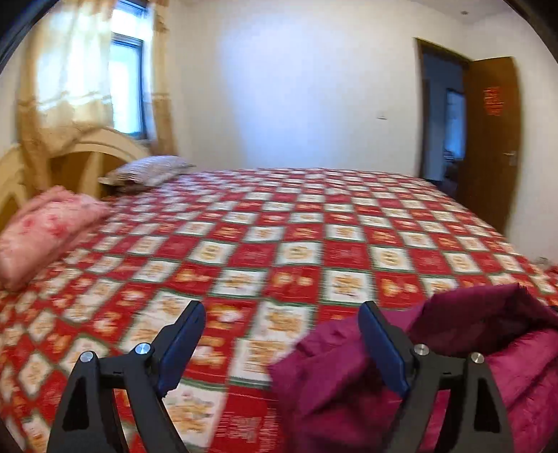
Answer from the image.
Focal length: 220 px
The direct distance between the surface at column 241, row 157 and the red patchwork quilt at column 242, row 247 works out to 1.865 m.
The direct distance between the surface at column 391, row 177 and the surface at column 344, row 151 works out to 1.050 m.
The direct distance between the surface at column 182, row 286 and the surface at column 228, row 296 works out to 0.097 m.
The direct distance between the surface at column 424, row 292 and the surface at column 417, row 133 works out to 2.244 m.
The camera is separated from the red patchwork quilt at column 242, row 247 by 0.490 m.
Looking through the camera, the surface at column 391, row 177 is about 1.110 m away.
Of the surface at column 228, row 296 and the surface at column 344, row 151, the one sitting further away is the surface at column 344, row 151.
